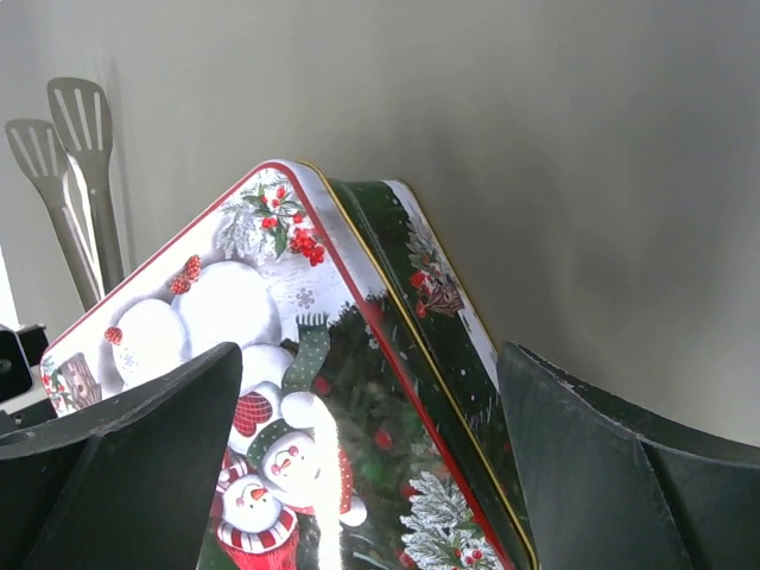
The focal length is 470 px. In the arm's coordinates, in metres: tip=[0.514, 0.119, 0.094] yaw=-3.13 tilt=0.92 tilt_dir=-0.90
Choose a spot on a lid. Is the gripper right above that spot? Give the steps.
Lid: pixel (273, 358)
Going straight down, the gripper lands at: (368, 352)
Offset right in the picture ~ -0.027 m
Offset up in the picture ~ -0.004 m
Picture right, in the arm's axes = (cos(yaw), sin(yaw)) = (cos(-3.13), sin(-3.13)) = (-1.000, -0.012)
Picture up, in the arm's axes = (-sin(yaw), cos(yaw)) = (0.012, -1.000)
Move = offset right * picture right + offset up * picture up = -0.027 * (-1.000, -0.012) + (-0.004) * (0.012, -1.000) = (0.027, 0.004) m
New position = tip + move = (0.514, 0.119) + (0.027, 0.004) = (0.541, 0.123) m
Distance to move = sqrt(0.027**2 + 0.004**2) = 0.027 m
Lined up (within 0.02 m)? 0.027 >= 0.02, so no
